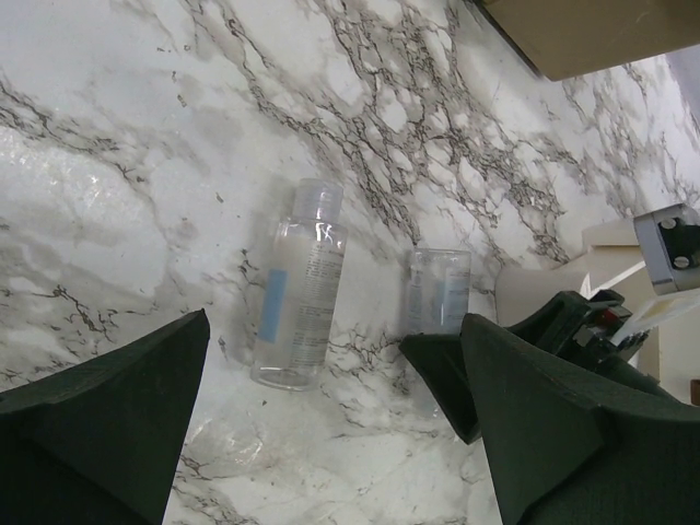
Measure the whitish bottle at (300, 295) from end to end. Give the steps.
Real size ≈ 11.6 cm
Edges: (283, 388), (322, 181)
Size in the image = √((322 − 283)² + (388 − 181)²) = 211 px
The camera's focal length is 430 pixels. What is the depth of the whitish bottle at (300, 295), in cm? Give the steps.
Distance = focal length × real size ÷ size in the image = 430 × 11.6 ÷ 211 = 23.6 cm
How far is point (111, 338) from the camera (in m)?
0.215
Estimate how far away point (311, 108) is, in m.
0.269
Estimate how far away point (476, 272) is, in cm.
36.1
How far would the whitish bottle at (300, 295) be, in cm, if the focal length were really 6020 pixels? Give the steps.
Distance = focal length × real size ÷ size in the image = 6020 × 11.6 ÷ 211 = 331.0 cm
